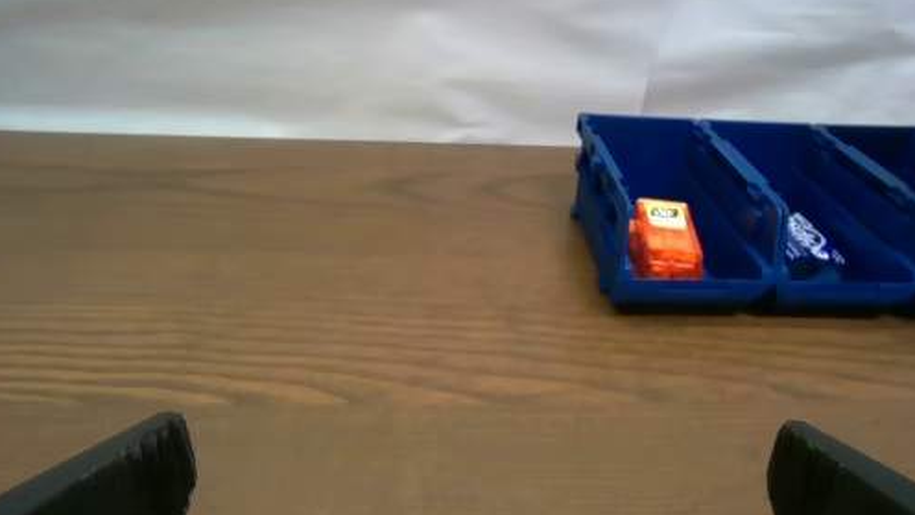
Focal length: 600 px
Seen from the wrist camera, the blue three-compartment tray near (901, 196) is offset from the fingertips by 264 millimetres to the right.
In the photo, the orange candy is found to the right of the gripper.
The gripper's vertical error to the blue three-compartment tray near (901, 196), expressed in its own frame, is 77 millimetres down.
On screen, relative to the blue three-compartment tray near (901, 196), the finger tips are lower.
